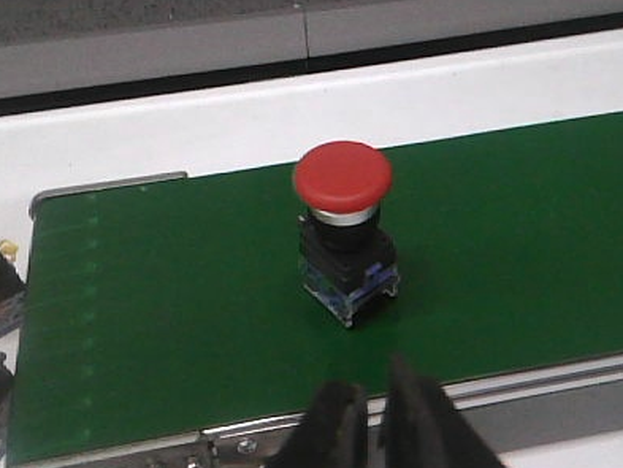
Question: what is distance of the red button located at (344, 224) to the camera
Answer in mm. Answer in a sentence.
Answer: It's 299 mm away.

Question: Is the gap between the camera and the green belt located at (184, 337) smaller than 180 mm?
Answer: No.

Question: Say which is nearer to the lens: pixel (260, 448) or pixel (587, 13). Answer in a sentence.
Answer: Pixel (260, 448) is closest.

Question: Looking at this photo, what's the depth of pixel (468, 80), in mm? Tell me briefly.
Answer: Maybe 561 mm.

Question: Please tell me whether pixel (57, 392) or pixel (523, 134) is farther from the camera. Tell me briefly.
Answer: Looks like pixel (523, 134).

Question: From this vantage point, how far off is pixel (249, 392), in mm? Answer in a sentence.
Answer: It's 321 mm away.

